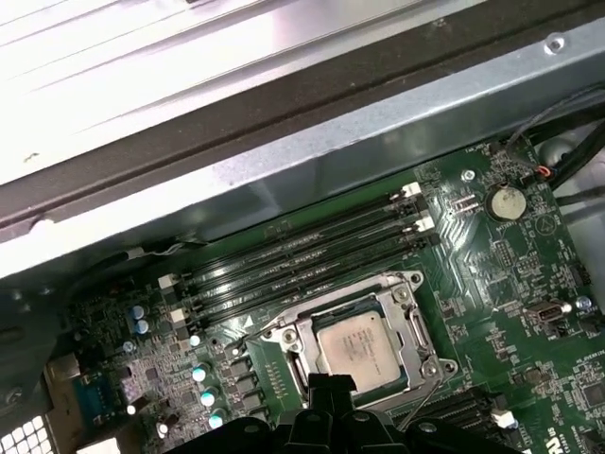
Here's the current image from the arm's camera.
Q: So how far away from us is the point at 25,427 in this picture?
A: 178 mm
Q: In this picture, how far from the camera is the cpu cover located at 285,349?
A: 218 mm
Q: The point at 550,324 and the point at 46,155: which of them is farther from the lens?
A: the point at 46,155
